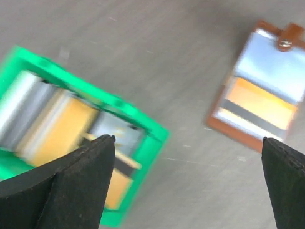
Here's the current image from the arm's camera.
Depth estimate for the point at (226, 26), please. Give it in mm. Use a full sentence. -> Seen from the camera, the point at (226, 26) lies at a depth of 367mm.
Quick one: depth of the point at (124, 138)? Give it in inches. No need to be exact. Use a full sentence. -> The point at (124, 138) appears at a camera distance of 13in.
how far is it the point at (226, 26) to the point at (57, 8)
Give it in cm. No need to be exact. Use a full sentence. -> A string stretched from the point at (226, 26) to the point at (57, 8) would measure 24cm.
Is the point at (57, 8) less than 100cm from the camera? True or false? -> True
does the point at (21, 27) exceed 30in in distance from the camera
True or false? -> False
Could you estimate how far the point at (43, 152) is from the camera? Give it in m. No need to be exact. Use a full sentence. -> The camera sees the point at (43, 152) at a depth of 0.32m.
